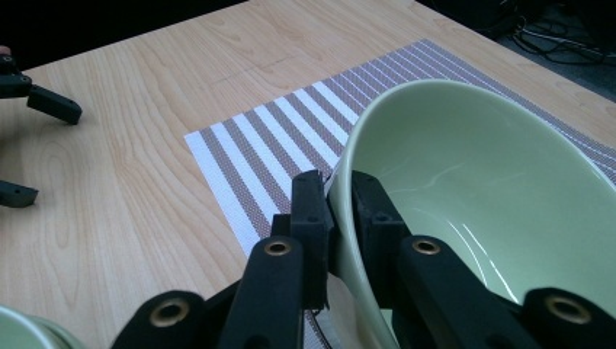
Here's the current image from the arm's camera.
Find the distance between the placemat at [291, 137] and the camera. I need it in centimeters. Approximately 29.0 cm
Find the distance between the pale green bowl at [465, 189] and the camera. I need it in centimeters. Approximately 16.4 cm
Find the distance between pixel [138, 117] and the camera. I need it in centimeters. Approximately 31.2 cm
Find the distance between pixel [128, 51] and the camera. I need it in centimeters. Approximately 38.4 cm
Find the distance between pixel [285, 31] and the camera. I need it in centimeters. Approximately 40.2 cm
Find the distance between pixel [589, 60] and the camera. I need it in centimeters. Approximately 154.5 cm
